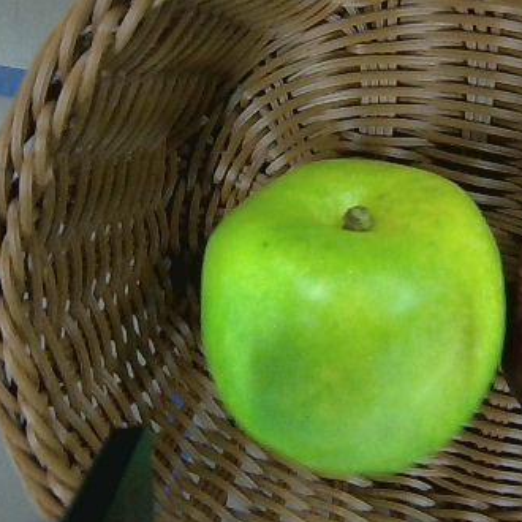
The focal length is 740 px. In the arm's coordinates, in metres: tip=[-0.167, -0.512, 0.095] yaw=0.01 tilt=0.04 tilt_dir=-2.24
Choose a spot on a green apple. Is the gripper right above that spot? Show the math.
Green apple: pixel (313, 382)
Going straight down, the gripper lands at: (356, 307)
Error right in the picture ≈ -0.013 m
Error up in the picture ≈ 0.004 m
Picture right, in the arm's axes = (cos(yaw), sin(yaw)) = (cos(0.01), sin(0.01)) = (1.000, 0.010)
Picture up, in the arm's axes = (-sin(yaw), cos(yaw)) = (-0.010, 1.000)
Move = error right × picture right + error up × picture up = -0.013 × (1.000, 0.010) + 0.004 × (-0.010, 1.000) = (-0.013, 0.004) m
New position = tip + move = (-0.167, -0.512) + (-0.013, 0.004) = (-0.180, -0.508) m
Distance to move = √((-0.013)² + 0.004²) = 0.014 m
Lined up (within 0.02 m)? 0.014 < 0.02, so yes
